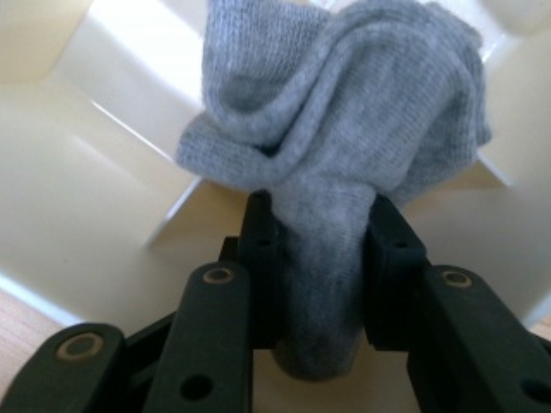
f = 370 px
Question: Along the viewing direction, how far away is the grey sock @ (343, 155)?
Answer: ~3.1 in

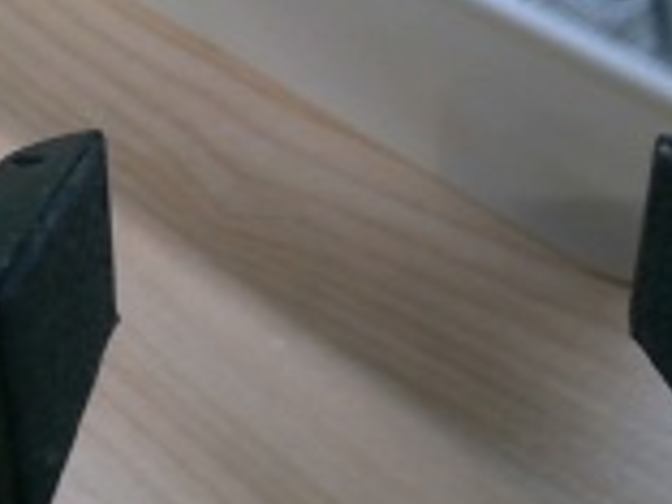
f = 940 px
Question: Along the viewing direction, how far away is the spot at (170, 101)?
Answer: ~7.9 in

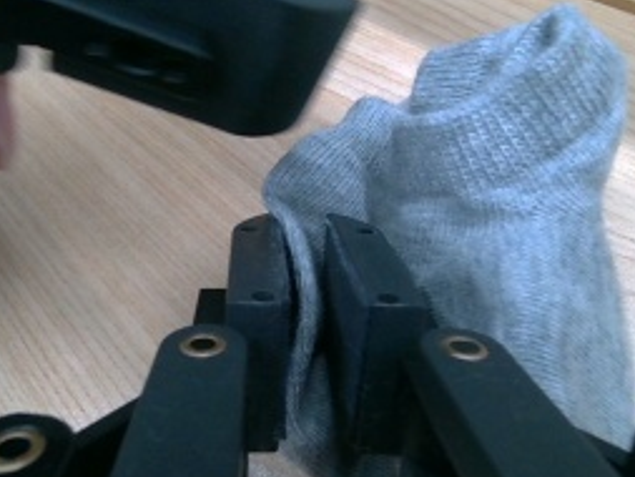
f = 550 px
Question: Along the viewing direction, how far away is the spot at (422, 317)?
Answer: ~2.8 in

